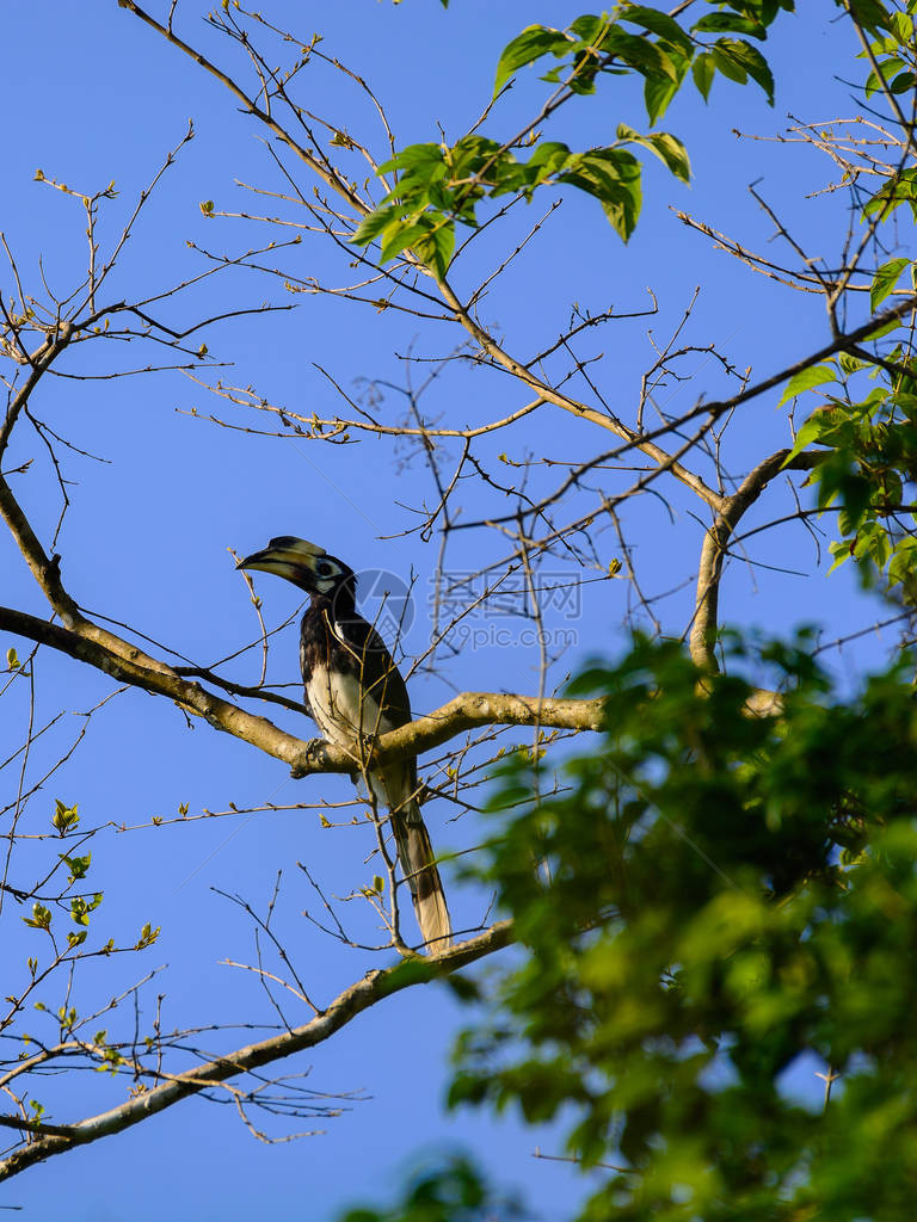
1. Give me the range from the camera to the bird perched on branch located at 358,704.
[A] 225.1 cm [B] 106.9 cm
A
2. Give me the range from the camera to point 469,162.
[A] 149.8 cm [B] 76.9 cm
A
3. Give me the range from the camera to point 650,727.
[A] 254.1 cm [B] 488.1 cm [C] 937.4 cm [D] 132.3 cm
D
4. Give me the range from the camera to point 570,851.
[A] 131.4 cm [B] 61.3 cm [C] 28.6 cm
A
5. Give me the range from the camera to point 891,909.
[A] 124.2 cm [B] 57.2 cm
A
